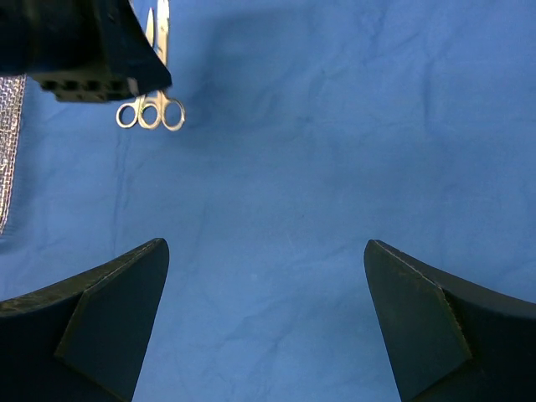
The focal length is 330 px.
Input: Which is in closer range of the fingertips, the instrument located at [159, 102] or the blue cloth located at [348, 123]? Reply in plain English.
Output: In the comparison of the instrument located at [159, 102] and the blue cloth located at [348, 123], the gripper's nearest is the blue cloth.
